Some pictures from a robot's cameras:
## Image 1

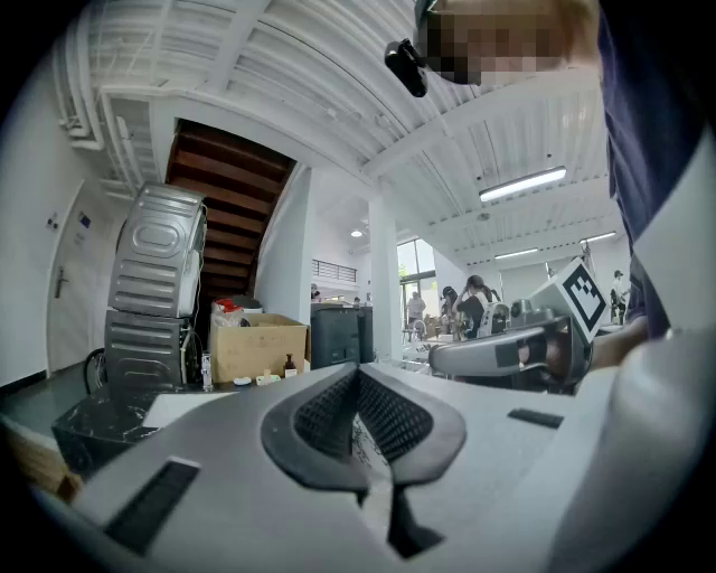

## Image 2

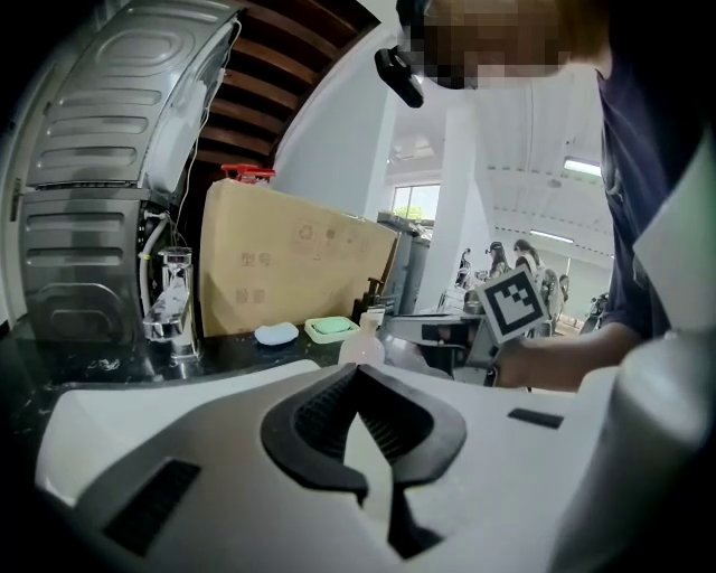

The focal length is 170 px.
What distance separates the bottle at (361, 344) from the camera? In this image, the depth of the bottle at (361, 344) is roughly 0.26 m.
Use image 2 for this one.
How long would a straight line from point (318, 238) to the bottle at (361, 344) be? The bottle at (361, 344) lies at a distance from point (318, 238) of about 0.24 m.
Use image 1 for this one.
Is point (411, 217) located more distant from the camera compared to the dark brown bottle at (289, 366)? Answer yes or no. Yes
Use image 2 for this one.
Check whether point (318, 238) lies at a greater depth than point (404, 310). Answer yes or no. No
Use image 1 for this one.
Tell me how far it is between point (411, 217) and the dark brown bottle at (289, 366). The dark brown bottle at (289, 366) lies at a distance from point (411, 217) of about 2.92 m.
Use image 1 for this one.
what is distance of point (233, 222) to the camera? Looking through the camera, point (233, 222) is about 1.72 m away.
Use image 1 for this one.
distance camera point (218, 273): The estimated depth of point (218, 273) from the camera is 2.12 m.
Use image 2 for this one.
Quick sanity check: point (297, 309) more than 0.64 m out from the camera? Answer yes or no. No
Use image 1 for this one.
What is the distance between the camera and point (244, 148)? Point (244, 148) is at a depth of 1.22 m.
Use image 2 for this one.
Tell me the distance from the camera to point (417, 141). The camera depth at point (417, 141) is 2.47 m.
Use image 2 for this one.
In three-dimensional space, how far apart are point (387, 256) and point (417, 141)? The estimated distance from point (417, 141) to point (387, 256) is 3.31 m.
